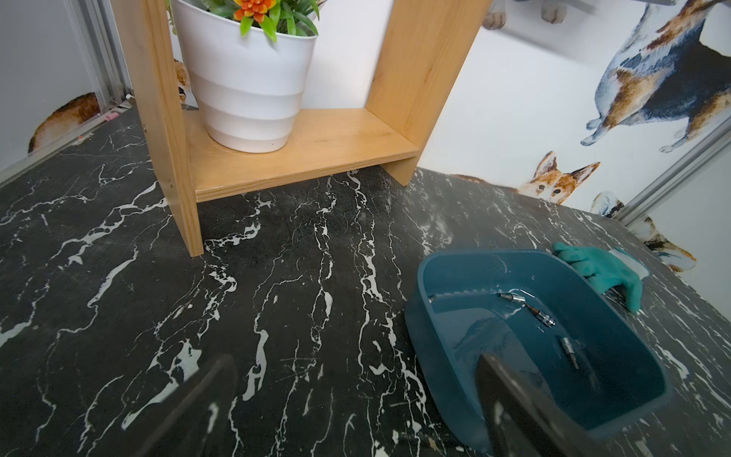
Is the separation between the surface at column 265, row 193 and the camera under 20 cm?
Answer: No.
